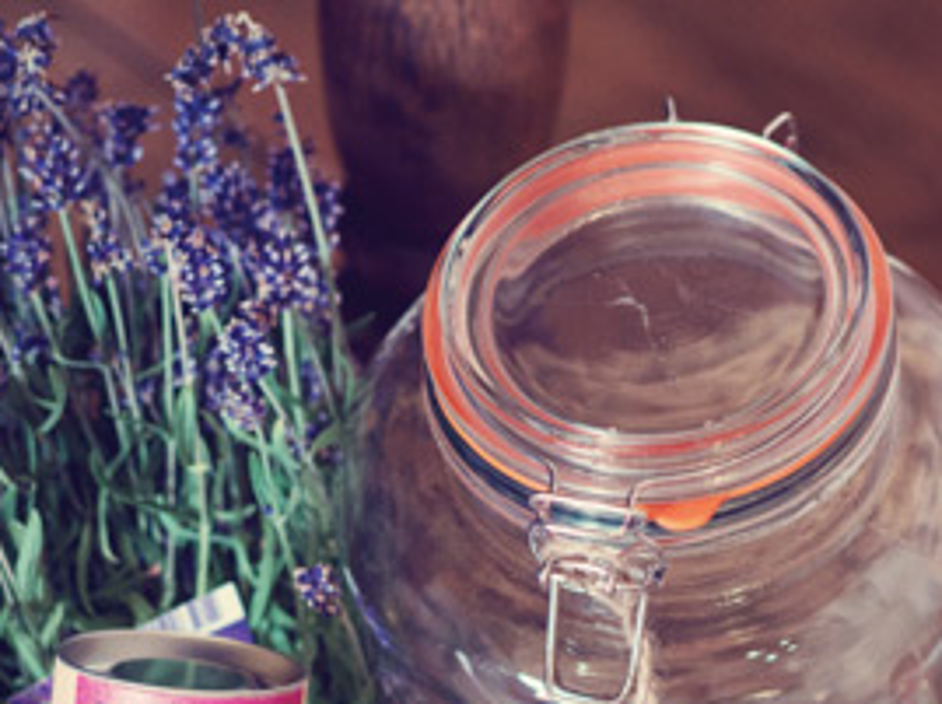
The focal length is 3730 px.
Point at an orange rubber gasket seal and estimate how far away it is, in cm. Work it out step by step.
Location: (628, 187)
Endpoints: (421, 334), (870, 225)
Span in the image = √((870 − 421)² + (334 − 225)²) = 462 px
Real span ≈ 12.7 cm
Distance from the camera = focal length × real span / span in the image = 3730 × 12.7 / 462 = 102.5 cm
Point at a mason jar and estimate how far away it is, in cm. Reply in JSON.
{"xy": [674, 537], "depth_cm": 98.0}
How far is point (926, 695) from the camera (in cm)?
104.5
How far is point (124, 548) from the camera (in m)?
1.072
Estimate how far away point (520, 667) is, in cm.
101.8
